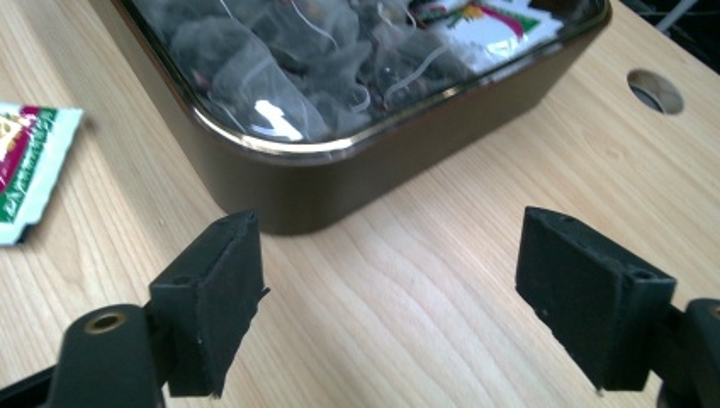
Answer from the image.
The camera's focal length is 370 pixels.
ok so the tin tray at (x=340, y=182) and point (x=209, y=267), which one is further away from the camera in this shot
The tin tray at (x=340, y=182)
